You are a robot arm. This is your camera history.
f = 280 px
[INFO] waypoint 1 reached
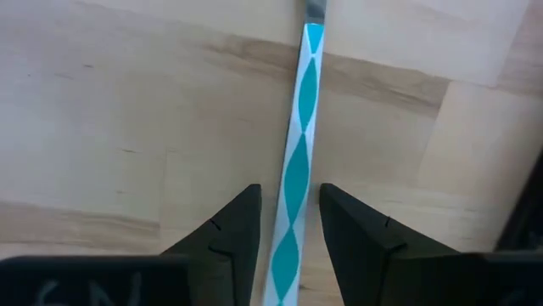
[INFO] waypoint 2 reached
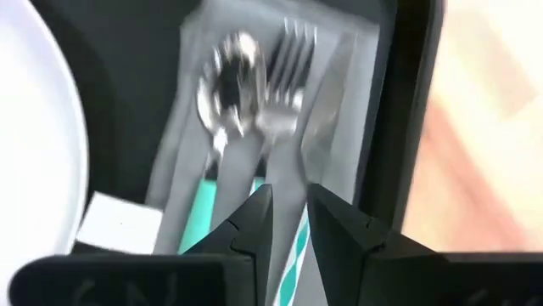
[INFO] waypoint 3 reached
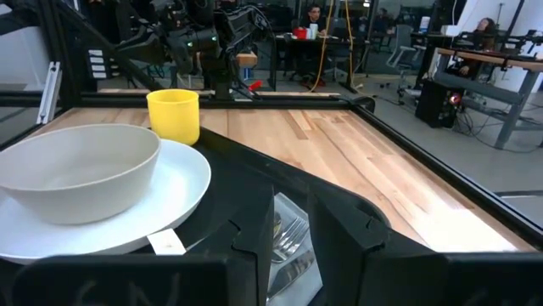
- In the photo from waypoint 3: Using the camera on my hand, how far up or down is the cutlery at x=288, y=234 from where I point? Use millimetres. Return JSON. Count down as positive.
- {"down_mm": 139}
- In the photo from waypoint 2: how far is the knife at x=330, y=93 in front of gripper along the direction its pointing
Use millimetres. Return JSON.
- {"estimate_mm": 80}
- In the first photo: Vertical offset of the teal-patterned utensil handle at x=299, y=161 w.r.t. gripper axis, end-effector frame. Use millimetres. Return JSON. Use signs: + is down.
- {"down_mm": -20}
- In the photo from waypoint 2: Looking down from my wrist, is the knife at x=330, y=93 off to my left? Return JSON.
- {"estimate": false}
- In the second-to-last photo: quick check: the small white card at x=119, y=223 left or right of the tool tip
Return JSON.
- {"estimate": "left"}
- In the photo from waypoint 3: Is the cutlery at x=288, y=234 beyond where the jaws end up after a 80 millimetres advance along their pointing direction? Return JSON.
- {"estimate": true}
